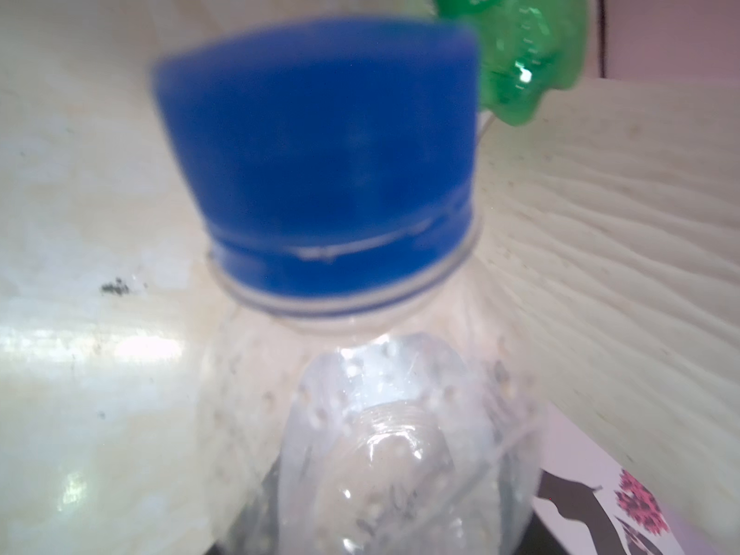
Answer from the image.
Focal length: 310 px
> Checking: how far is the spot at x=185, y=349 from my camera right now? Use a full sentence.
Measured from the camera, the spot at x=185, y=349 is 6.0 in away.
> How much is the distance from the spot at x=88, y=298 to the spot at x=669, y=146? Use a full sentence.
Measured point to point, the spot at x=88, y=298 and the spot at x=669, y=146 are 10.5 in apart.
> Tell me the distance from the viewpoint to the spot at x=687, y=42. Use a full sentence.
Relative to the camera, the spot at x=687, y=42 sits at a depth of 10.9 in.
